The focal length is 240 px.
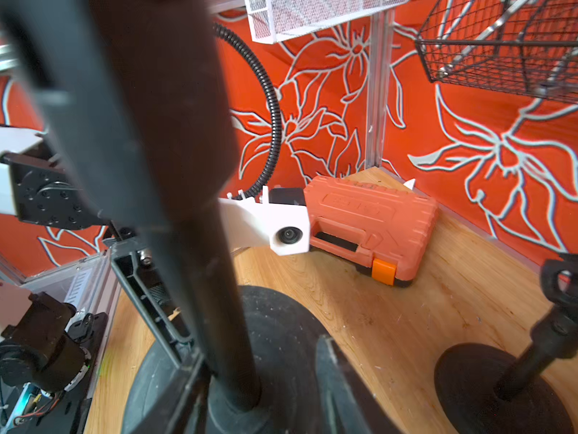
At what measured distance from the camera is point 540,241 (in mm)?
438

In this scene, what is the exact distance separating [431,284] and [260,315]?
38.6 centimetres

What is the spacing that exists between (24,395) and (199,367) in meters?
0.525

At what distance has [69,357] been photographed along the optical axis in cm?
35.1

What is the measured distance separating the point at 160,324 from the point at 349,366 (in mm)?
99

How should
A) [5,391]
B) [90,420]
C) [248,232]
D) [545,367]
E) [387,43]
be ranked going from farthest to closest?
1. [387,43]
2. [5,391]
3. [90,420]
4. [545,367]
5. [248,232]

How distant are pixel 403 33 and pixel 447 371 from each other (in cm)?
59.7

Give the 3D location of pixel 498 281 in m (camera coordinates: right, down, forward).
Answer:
(0.325, 0.094, 0.416)

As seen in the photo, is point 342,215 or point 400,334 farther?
point 342,215

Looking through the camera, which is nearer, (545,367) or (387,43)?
(545,367)

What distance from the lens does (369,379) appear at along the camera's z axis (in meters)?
0.334

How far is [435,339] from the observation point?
0.362m

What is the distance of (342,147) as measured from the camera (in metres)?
0.723

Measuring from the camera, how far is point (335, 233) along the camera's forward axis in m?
0.492

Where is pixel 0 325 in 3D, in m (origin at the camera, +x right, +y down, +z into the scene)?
(-0.358, 0.126, 0.270)

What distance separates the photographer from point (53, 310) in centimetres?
33.3

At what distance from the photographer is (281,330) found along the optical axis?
13.1 cm

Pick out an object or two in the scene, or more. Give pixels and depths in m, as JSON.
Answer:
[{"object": "orange case", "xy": [369, 222], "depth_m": 0.473}]
